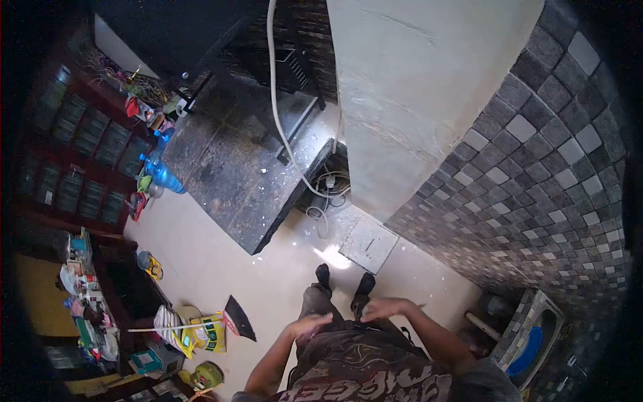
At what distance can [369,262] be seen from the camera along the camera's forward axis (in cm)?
132.3

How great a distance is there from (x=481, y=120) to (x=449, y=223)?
46.5cm

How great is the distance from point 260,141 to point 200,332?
4.498 feet

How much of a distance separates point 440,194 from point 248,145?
0.66 meters

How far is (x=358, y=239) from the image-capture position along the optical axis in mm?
1388

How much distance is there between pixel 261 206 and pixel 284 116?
336 millimetres

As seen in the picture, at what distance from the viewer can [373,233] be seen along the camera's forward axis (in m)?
1.39

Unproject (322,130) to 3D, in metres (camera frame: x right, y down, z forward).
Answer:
(0.001, -0.240, 0.652)

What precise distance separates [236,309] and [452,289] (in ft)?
5.17

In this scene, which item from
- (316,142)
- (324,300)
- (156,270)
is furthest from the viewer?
(156,270)

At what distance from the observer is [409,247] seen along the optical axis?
1.28 m

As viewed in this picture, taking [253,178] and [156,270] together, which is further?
[156,270]

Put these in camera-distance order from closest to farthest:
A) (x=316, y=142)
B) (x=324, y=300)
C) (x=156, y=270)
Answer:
(x=316, y=142), (x=324, y=300), (x=156, y=270)

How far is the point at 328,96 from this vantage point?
0.65 meters

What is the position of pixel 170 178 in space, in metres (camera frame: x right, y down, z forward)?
(-1.344, -0.223, 1.443)

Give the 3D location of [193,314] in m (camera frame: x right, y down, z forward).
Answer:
(-1.025, 0.880, 1.222)

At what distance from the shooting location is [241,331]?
4.110ft

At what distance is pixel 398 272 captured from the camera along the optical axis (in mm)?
1254

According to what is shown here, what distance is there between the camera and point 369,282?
1245mm

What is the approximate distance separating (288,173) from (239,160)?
0.21 meters

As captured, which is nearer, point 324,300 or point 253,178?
point 253,178

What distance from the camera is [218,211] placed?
68.0 centimetres
